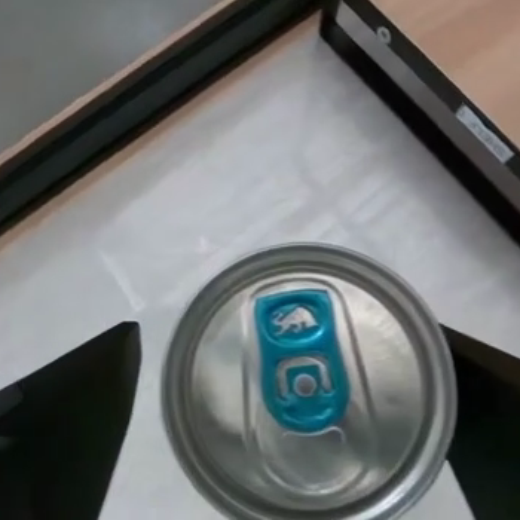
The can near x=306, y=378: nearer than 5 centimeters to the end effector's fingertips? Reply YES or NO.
YES

